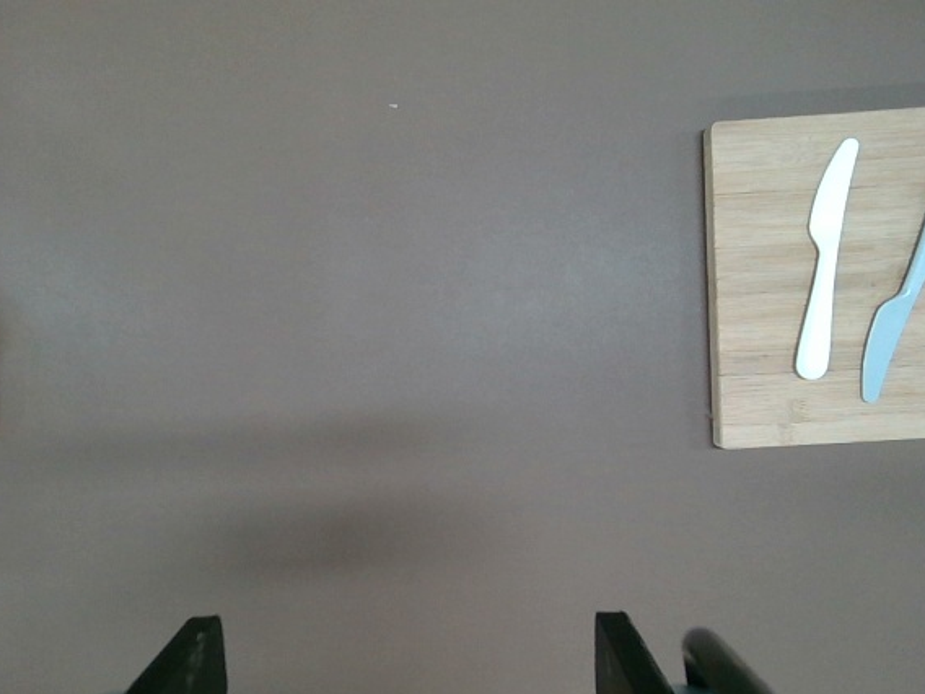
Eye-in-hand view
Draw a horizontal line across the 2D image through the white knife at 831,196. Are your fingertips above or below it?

below

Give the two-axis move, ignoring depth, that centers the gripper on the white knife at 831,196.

right: 28.7 cm; up: 16.7 cm

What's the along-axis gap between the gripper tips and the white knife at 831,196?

30.3 cm

